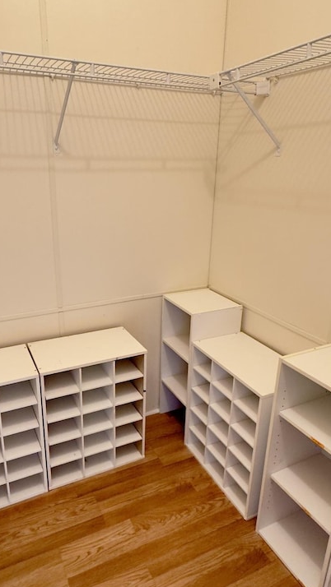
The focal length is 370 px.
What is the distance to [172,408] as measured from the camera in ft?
9.16

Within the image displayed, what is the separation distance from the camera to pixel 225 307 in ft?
7.52

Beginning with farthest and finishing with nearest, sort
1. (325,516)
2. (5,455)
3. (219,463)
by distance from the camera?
1. (219,463)
2. (5,455)
3. (325,516)

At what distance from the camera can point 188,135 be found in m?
2.25

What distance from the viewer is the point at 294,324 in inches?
79.3

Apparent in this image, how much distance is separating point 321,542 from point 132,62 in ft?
8.39

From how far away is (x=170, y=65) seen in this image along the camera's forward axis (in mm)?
2049

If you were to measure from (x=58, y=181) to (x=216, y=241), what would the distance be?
111 cm

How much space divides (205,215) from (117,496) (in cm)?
177

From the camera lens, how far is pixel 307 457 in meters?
1.88

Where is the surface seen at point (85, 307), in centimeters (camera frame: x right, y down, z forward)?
(-49, 8, 221)

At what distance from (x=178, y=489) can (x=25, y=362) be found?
1.10 metres

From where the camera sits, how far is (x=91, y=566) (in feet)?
5.45

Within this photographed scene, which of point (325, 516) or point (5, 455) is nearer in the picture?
point (325, 516)

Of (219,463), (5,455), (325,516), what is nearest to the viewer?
(325,516)

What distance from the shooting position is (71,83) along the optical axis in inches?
63.0

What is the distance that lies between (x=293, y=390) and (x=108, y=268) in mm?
1202

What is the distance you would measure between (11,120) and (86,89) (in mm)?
428

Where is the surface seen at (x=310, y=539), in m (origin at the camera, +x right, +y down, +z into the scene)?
(0.67, 1.16, 1.84)

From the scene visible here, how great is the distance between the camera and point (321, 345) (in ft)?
5.95

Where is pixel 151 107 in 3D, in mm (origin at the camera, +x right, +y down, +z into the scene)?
(-85, -1057, 2081)

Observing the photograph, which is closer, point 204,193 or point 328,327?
point 328,327

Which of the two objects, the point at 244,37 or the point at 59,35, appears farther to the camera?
the point at 244,37
